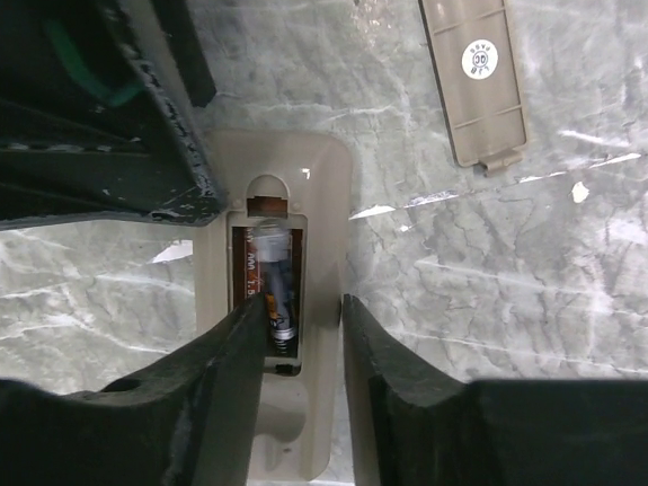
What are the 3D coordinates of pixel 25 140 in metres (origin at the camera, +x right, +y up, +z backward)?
(-0.048, 0.017, -0.071)

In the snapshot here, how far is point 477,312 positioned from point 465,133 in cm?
6.7

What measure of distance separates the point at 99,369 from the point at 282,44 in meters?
0.138

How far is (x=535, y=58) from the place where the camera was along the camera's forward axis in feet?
0.458

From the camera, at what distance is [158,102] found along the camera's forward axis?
0.074m

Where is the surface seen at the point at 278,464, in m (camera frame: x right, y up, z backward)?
(-0.017, -0.082, -0.162)

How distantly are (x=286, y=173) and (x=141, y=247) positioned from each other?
0.211ft

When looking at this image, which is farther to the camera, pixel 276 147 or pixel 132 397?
pixel 276 147

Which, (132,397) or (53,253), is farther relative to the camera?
(53,253)

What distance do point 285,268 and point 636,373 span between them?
150mm

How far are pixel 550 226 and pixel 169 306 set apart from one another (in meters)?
0.141

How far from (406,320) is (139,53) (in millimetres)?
133

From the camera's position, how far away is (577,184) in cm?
15.3

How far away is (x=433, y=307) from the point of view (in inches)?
6.54

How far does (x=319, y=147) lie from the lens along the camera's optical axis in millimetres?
131

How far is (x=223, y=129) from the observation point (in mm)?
133

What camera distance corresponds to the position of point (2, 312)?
0.163 metres

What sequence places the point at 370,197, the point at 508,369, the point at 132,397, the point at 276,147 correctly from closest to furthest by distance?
the point at 132,397, the point at 276,147, the point at 370,197, the point at 508,369

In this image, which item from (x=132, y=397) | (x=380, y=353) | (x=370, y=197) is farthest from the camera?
(x=370, y=197)

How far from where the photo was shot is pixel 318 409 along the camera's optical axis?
0.155 m

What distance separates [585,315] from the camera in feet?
0.554

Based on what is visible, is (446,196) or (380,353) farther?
(446,196)

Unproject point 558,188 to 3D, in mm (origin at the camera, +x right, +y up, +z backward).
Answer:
(81, 19, -153)
